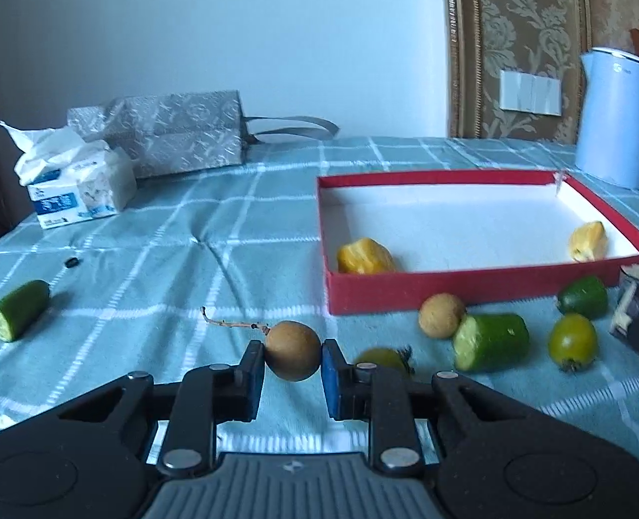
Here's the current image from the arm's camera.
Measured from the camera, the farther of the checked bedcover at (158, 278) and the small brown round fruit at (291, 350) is the checked bedcover.
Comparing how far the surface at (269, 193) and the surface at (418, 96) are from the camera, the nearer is the surface at (269, 193).
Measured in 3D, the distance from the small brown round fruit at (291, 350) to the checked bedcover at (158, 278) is 20.7 cm.
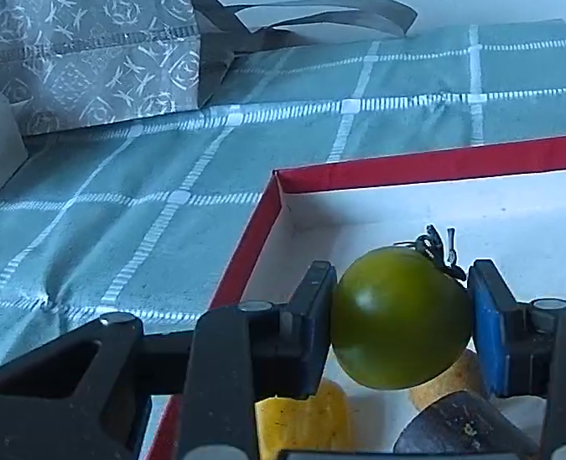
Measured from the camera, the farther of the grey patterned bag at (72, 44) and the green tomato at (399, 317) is the grey patterned bag.
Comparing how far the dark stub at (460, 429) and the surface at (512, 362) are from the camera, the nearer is the surface at (512, 362).
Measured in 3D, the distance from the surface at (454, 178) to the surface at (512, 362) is 20.9 cm.
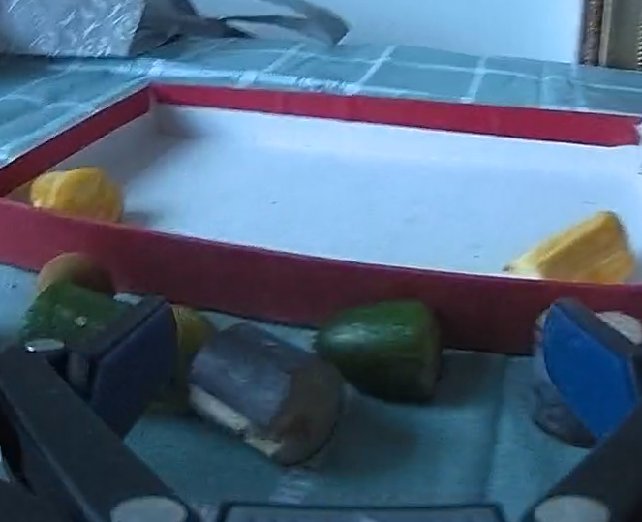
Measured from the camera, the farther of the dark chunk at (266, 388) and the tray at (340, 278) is the tray.
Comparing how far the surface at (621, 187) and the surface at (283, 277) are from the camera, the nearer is the surface at (283, 277).
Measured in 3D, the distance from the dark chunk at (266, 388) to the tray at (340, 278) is 6.5 cm.
